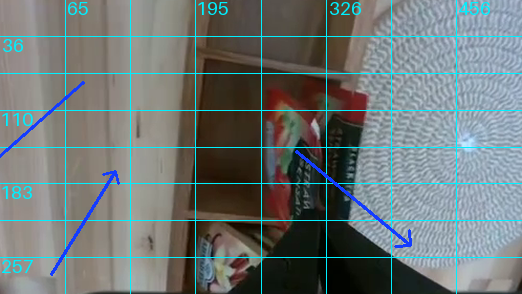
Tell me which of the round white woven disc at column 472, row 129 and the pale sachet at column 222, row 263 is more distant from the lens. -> The round white woven disc.
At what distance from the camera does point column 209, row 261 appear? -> 0.19 metres.
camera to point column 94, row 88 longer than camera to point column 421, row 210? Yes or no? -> No.
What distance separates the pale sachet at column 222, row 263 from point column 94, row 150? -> 0.10 metres.
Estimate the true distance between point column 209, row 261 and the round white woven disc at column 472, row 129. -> 0.19 metres.
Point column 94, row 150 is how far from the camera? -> 0.20 metres.
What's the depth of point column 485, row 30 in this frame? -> 0.20 metres.
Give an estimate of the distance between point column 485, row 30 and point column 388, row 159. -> 0.10 metres.
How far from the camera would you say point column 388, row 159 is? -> 0.22 metres.
